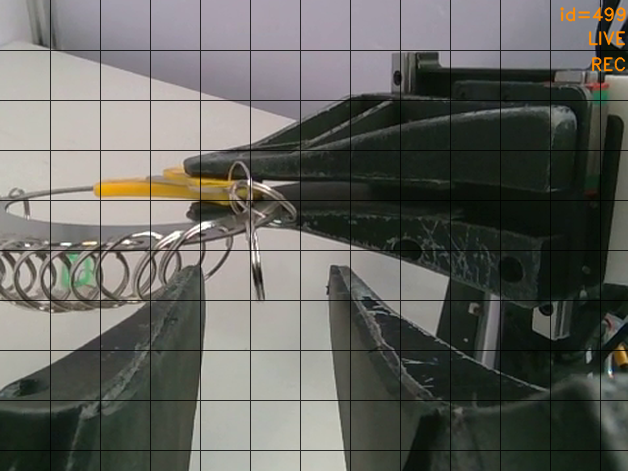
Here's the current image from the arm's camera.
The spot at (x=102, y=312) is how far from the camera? Approximately 45.3 centimeters.
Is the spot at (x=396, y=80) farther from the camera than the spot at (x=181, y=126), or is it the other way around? The spot at (x=181, y=126).
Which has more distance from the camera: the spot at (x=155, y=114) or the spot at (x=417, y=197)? The spot at (x=155, y=114).
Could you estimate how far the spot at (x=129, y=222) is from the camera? Approximately 54.2 centimeters.
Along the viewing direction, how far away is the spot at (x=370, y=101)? Approximately 22.0 centimeters.
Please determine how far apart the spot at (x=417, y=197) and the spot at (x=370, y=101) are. Approximately 5.6 centimeters.
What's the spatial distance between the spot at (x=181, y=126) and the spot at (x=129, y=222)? Approximately 19.9 centimeters.
